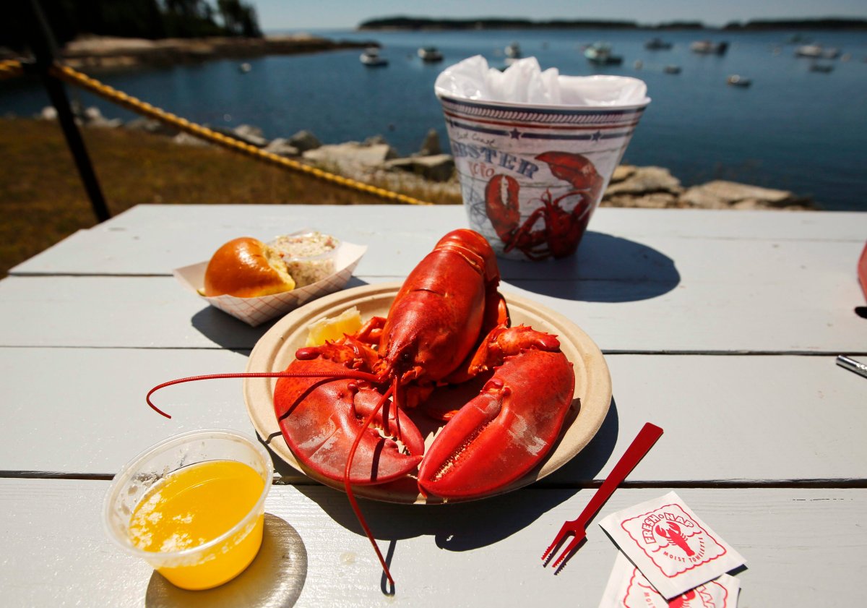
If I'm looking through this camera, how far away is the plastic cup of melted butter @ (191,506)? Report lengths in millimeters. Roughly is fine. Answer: around 240 mm
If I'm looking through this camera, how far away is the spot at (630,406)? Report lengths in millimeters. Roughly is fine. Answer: around 328 mm
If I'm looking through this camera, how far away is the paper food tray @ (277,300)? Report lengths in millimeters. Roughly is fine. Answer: around 392 mm
